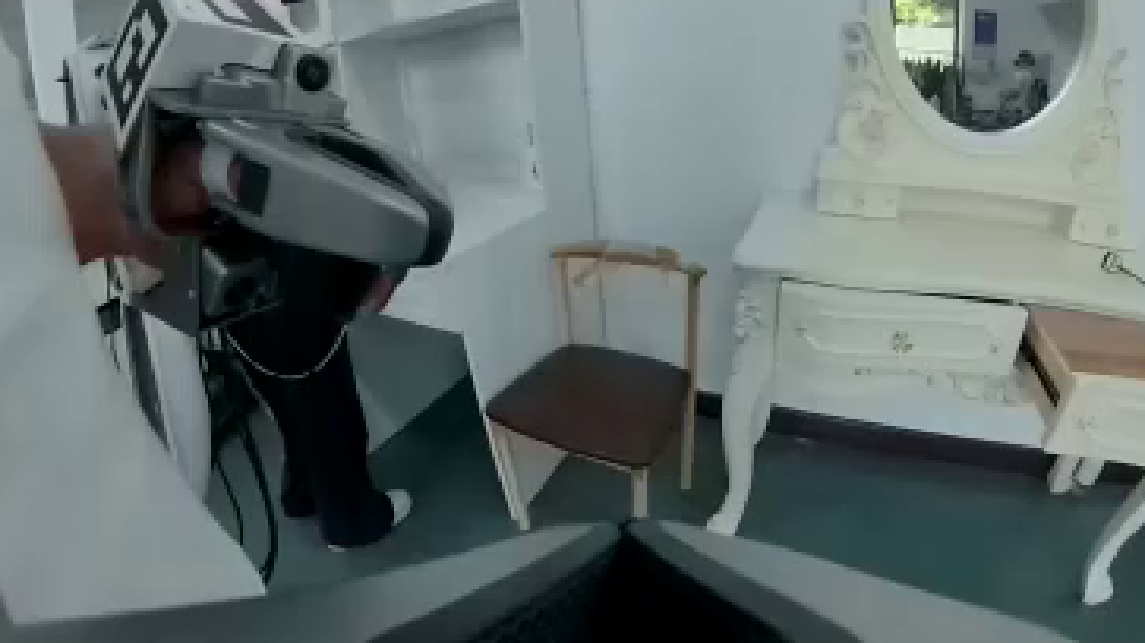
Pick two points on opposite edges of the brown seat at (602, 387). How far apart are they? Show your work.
Physical size ≈ 45.4 cm
Edges: (513, 383), (696, 392)
Size in the image = √((696 - 513)² + (392 - 383)²) = 183 px
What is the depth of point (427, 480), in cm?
143.6
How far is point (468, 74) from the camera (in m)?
1.468
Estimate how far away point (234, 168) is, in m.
0.118
